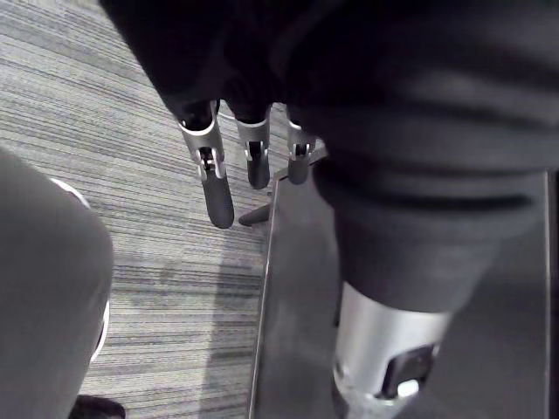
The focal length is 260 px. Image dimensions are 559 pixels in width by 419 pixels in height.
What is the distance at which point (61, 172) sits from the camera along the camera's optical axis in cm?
46.9

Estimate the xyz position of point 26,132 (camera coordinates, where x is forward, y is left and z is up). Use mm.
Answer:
(446, 441, 149)

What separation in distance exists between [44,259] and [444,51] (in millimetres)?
179

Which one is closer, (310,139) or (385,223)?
(385,223)

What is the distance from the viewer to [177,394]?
54.5cm

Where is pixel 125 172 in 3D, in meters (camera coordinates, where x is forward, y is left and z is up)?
(0.519, 0.316, 0.093)

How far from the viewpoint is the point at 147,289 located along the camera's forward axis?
0.528m

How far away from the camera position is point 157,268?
54.0cm

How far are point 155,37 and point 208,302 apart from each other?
1.909 feet

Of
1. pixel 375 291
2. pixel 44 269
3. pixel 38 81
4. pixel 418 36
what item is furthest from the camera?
pixel 38 81

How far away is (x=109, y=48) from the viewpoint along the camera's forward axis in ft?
1.675

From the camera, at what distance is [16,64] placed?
17.22 inches

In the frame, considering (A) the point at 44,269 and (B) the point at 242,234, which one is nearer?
(A) the point at 44,269

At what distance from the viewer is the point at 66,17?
474 millimetres

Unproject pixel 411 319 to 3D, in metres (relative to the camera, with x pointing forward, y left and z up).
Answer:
(0.069, -0.032, -0.026)

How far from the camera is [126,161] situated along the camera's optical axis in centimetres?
52.1

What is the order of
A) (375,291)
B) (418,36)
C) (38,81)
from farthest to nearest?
(38,81) → (375,291) → (418,36)

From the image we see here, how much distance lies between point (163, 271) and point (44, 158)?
0.283 metres

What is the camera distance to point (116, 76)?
1.692ft

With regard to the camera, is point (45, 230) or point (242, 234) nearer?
point (45, 230)

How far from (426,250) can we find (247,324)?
63.0cm

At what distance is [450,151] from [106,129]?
2.000 ft

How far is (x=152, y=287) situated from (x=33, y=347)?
44.3 centimetres
